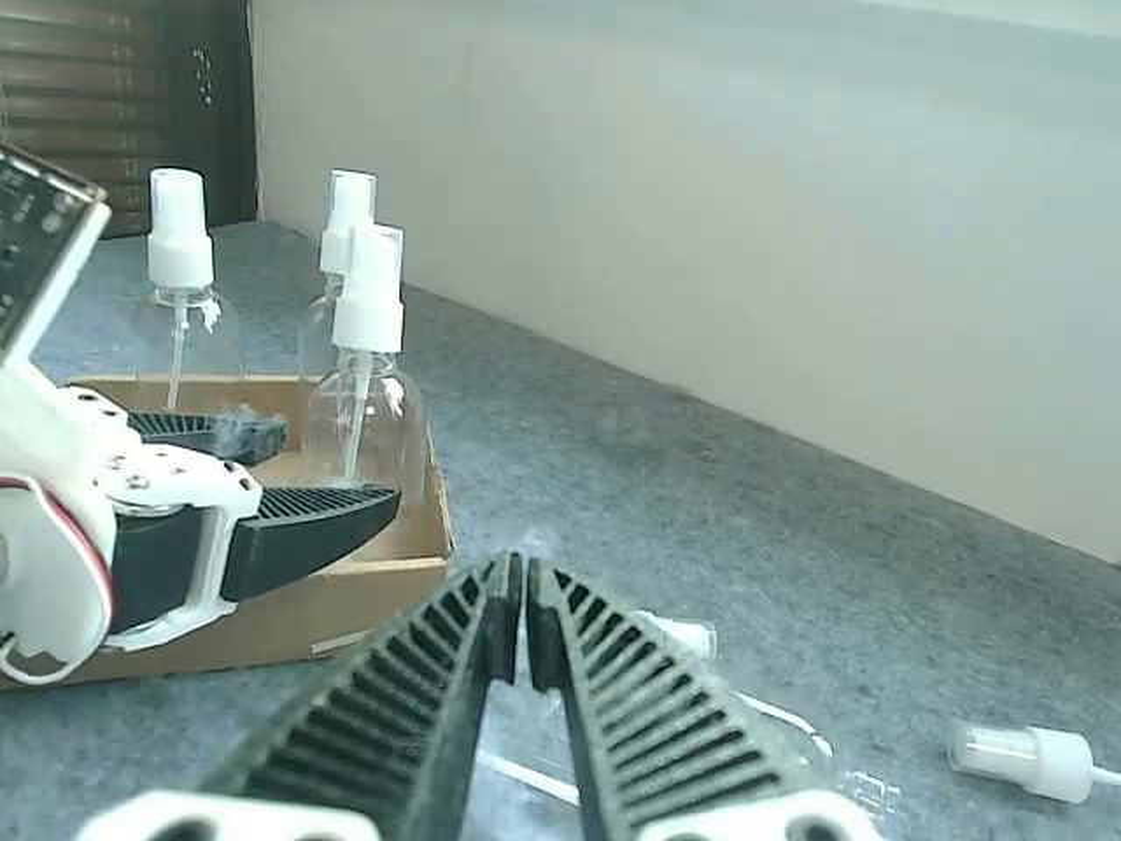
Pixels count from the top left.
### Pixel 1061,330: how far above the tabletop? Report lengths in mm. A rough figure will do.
107 millimeters

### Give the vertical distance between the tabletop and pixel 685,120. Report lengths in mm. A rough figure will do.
164 millimeters

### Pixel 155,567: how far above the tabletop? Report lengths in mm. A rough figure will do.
83 millimeters

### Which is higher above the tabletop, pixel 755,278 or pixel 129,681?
pixel 755,278

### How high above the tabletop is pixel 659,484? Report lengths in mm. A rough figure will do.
0 millimeters

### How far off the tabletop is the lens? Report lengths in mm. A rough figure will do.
218 millimeters

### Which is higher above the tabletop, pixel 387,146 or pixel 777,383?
pixel 387,146

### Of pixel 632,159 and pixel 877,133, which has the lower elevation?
pixel 632,159

